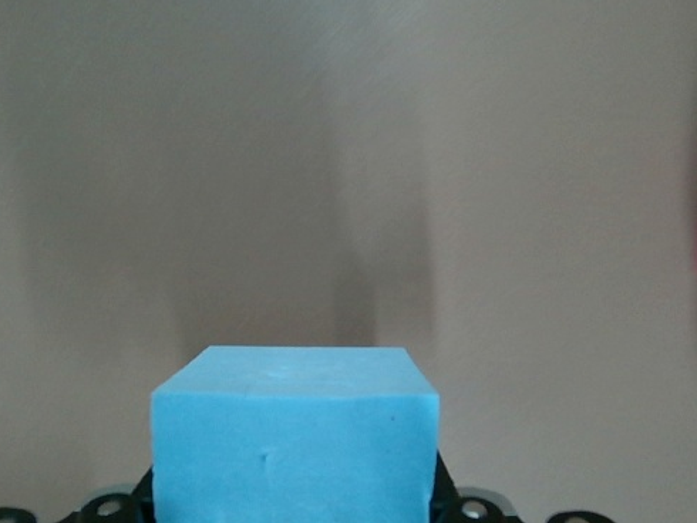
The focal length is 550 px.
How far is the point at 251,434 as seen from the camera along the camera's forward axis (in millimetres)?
106

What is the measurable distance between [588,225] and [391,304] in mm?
79

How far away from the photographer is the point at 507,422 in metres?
0.207

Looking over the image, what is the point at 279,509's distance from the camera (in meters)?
0.107

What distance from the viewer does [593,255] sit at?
207 mm

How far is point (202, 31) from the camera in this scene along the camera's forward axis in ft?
0.649

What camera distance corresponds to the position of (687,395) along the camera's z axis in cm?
21.0

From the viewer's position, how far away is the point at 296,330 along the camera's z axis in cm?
20.3

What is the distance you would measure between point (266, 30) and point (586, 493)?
21.1cm

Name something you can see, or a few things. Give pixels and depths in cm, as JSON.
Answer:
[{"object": "light blue cube", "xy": [293, 466], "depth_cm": 10.7}]

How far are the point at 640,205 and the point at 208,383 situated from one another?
173 millimetres

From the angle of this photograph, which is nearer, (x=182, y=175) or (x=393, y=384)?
(x=393, y=384)

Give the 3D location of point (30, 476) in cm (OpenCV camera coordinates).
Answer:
(-11.8, 8.0, 19.9)

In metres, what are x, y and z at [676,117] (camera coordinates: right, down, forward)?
(0.123, -0.054, 0.207)

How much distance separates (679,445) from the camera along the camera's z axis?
0.211 metres

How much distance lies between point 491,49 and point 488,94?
0.017 metres
